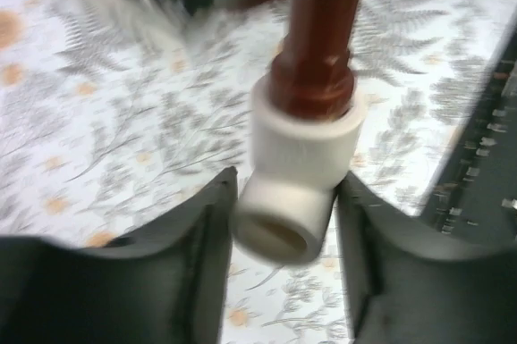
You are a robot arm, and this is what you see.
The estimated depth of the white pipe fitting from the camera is 109 mm.
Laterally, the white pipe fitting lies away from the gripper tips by 5 mm right.
